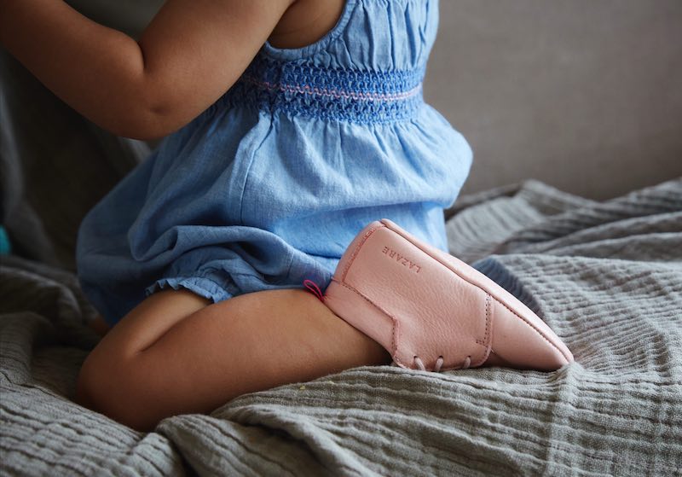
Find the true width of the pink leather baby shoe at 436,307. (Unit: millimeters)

56 millimeters

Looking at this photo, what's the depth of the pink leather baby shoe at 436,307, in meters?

0.557 meters

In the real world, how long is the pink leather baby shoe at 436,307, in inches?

4.7 inches

